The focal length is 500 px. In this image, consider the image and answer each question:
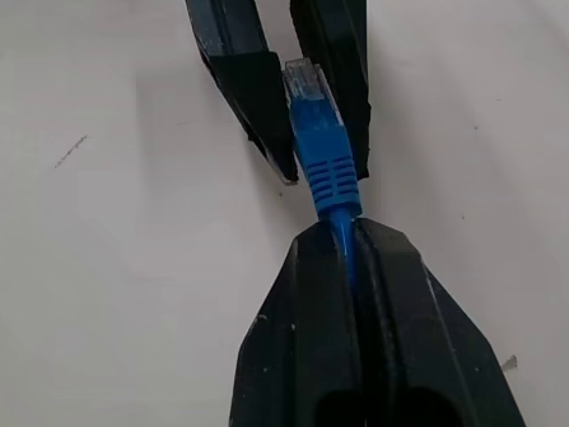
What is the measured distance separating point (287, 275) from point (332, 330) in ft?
0.050

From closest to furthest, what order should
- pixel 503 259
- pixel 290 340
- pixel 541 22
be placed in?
pixel 290 340, pixel 503 259, pixel 541 22

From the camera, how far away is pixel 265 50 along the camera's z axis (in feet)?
0.379

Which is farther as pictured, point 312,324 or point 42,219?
point 42,219

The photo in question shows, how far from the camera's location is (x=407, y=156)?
0.172 m

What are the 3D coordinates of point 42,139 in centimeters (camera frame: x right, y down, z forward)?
(-8.7, -2.7, 18.0)

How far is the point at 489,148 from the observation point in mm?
173

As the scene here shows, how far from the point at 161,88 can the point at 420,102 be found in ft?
0.320

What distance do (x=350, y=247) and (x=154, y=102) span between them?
0.120 metres

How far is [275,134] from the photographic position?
114 millimetres

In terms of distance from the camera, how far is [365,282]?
0.077 m

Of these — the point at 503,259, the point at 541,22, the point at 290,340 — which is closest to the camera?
the point at 290,340

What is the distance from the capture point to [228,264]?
0.153 m

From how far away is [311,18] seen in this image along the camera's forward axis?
0.124 meters

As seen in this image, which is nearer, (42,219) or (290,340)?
(290,340)

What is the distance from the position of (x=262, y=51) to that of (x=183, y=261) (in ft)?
0.229

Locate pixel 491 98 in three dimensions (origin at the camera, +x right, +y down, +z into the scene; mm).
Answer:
(78, -43, 184)

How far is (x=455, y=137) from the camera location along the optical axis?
0.577ft

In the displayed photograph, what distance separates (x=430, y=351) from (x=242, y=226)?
10.1cm

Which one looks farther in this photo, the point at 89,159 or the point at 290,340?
the point at 89,159

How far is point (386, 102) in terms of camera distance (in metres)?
0.183

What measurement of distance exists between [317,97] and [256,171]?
57 millimetres

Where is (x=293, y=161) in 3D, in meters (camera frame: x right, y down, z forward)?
(0.002, -0.012, 0.118)
